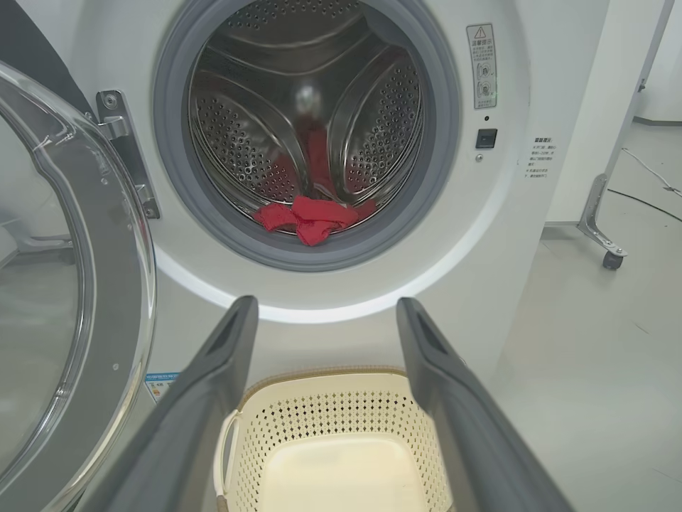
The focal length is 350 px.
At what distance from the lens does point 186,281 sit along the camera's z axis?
0.445 metres

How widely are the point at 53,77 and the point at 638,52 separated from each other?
1188 mm

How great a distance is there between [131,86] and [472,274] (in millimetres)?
444

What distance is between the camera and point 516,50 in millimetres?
341

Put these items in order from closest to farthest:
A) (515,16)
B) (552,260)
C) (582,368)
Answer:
(515,16), (582,368), (552,260)

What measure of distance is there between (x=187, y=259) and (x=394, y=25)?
1.149ft

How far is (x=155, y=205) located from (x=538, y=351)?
0.863 metres

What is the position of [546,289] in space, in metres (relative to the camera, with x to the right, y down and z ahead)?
(0.619, 0.100, 1.041)

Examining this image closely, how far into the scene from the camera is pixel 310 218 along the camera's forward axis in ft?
1.610

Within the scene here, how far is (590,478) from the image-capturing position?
1.864 ft

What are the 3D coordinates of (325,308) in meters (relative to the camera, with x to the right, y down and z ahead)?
(-0.022, 0.076, 0.493)

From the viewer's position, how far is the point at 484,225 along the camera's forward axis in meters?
0.432

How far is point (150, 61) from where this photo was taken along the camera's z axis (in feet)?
1.090

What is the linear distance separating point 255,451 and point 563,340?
789 mm

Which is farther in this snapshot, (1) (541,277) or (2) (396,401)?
(1) (541,277)

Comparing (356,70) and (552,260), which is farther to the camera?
(552,260)

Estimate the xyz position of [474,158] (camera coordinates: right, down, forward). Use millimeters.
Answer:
(150, -109, 396)

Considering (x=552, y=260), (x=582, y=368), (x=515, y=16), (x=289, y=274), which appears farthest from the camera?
(x=552, y=260)

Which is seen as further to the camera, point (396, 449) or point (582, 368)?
point (582, 368)

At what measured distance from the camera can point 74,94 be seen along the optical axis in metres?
0.288

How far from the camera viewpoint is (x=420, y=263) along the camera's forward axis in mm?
469

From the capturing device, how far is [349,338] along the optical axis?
0.514 meters

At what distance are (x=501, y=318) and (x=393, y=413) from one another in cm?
21.9
